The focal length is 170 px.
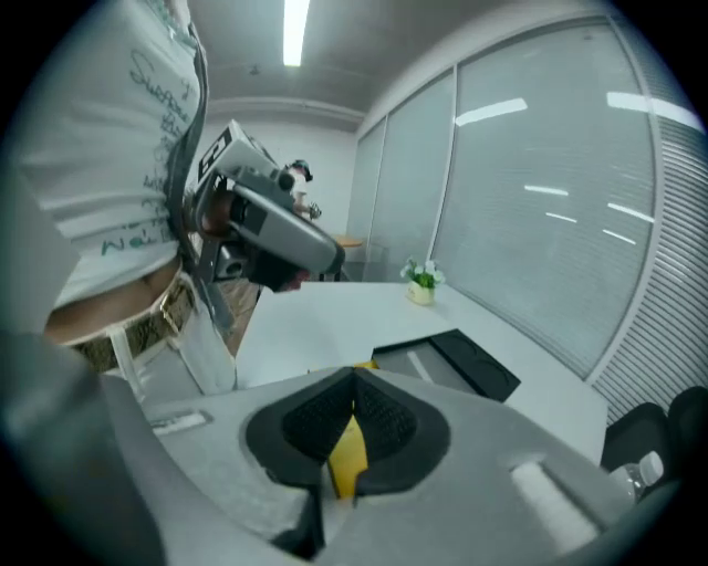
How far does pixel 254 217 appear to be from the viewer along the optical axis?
10.5cm

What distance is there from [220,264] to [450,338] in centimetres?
45.0

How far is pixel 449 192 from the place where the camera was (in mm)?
957

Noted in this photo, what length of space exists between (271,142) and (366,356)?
3.493 metres

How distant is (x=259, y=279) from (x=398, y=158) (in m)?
1.914

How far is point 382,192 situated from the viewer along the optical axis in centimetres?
181.8

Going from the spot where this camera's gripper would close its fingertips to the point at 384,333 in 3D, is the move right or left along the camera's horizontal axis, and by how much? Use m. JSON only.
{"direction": "right", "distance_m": 0.091}

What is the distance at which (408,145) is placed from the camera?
50.67 inches

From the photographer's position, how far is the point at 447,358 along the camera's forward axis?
0.306 metres

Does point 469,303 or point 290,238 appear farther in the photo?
point 469,303

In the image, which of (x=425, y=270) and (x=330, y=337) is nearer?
(x=330, y=337)

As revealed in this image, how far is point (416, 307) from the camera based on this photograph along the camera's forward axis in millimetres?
660

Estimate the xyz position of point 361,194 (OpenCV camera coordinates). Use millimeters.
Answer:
(86, -1420, 2418)

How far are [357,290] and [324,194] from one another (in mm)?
2683

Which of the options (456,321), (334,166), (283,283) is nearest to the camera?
(283,283)

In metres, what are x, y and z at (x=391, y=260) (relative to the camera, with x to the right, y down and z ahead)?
(0.365, -0.252, 1.691)

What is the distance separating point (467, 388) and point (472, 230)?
35.99 inches

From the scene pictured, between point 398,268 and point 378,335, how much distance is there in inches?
47.00

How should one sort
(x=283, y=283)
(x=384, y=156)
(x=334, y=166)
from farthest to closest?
1. (x=334, y=166)
2. (x=384, y=156)
3. (x=283, y=283)

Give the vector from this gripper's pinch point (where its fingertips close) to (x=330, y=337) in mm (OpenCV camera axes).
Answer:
(-60, 86, 316)

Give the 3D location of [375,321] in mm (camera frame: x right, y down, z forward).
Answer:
(64, 118, 528)

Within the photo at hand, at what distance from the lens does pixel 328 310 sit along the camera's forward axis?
0.544 meters

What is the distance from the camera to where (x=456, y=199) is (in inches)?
36.05

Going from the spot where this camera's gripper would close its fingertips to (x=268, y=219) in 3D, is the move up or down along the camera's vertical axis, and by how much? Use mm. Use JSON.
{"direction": "up", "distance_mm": 98}

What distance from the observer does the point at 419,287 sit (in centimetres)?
67.0

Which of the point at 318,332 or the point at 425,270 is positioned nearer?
the point at 318,332

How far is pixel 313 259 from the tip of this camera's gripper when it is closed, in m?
0.073
